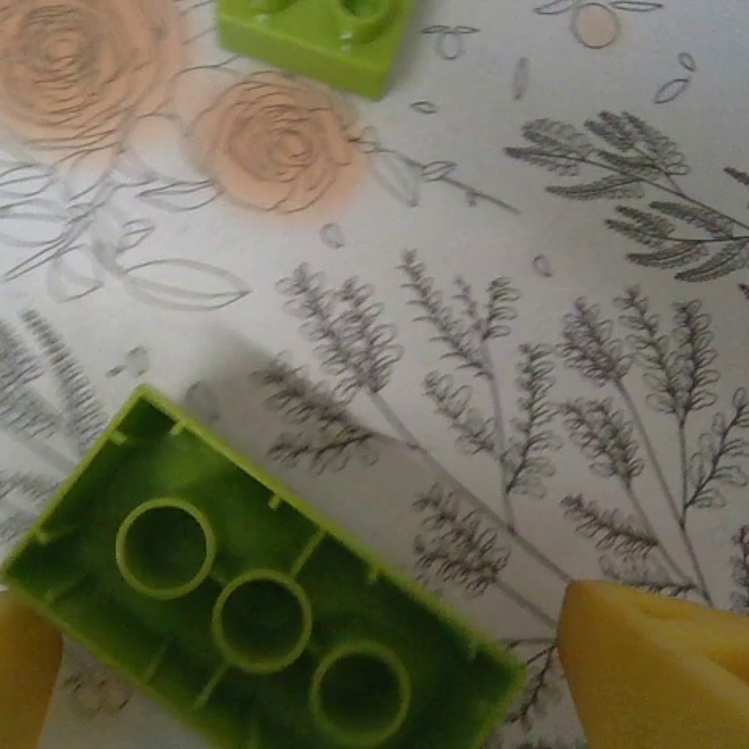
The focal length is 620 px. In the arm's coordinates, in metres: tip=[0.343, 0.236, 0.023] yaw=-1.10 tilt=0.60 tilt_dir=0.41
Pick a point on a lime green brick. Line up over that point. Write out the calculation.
Lime green brick: pixel (259, 610)
Where the gripper would land: (310, 616)
Gap right in the picture ~ -0.008 m
Gap up in the picture ~ 0.002 m
Picture right, in the arm's axes = (cos(yaw), sin(yaw)) = (cos(-1.10), sin(-1.10)) = (0.454, -0.891)
Picture up, in the arm's axes = (-sin(yaw), cos(yaw)) = (0.891, 0.454)
Move = gap right * picture right + gap up * picture up = -0.008 * (0.454, -0.891) + 0.002 * (0.891, 0.454) = (-0.002, 0.008) m
Goal = tip + move = (0.343, 0.236) + (-0.002, 0.008) = (0.341, 0.244) m
Distance to move = sqrt((-0.002)**2 + 0.008**2) = 0.008 m
Already lined up (within 0.02 m)? 0.008 < 0.02, so yes
